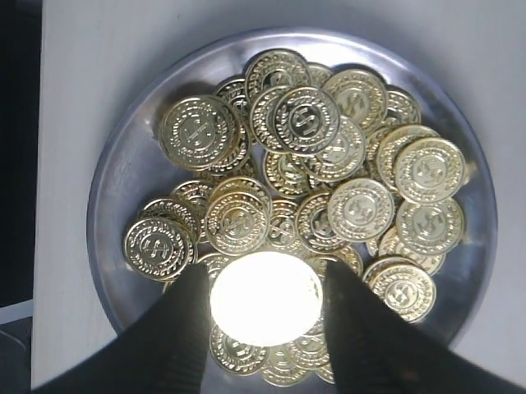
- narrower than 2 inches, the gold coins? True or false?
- true
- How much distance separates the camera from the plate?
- 8.1 inches
